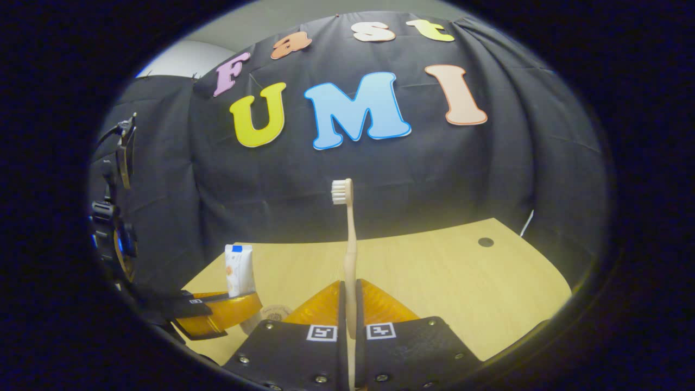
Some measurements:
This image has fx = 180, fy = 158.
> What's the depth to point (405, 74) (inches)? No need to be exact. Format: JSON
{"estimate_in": 19}
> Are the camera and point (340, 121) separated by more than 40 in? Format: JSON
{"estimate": false}
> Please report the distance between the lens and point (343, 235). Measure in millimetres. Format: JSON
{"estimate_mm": 695}
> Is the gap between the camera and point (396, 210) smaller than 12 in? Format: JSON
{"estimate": false}
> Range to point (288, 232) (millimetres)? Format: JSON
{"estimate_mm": 739}
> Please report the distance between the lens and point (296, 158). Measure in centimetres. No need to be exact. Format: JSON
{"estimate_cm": 64}
